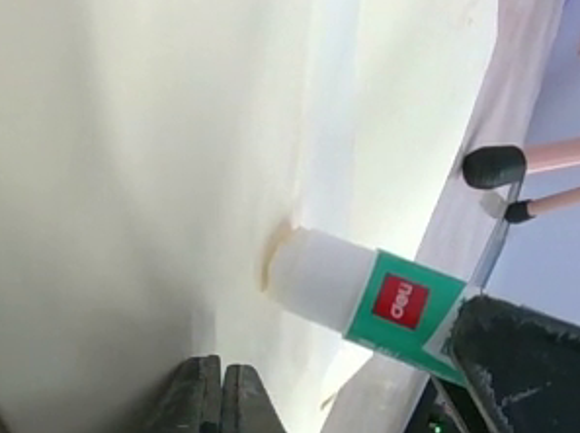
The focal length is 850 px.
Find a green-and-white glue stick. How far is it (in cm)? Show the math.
Location: (387, 301)
Edges: (355, 342), (391, 254)
Apparent size = √((391 − 355)² + (342 − 254)²) = 95 px
True size ≈ 1.9 cm
Depth = focal length × true size ÷ apparent size = 850 × 1.9 ÷ 95 = 17.0 cm
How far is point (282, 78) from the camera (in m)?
0.14
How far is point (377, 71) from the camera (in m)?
0.20
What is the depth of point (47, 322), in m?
0.10
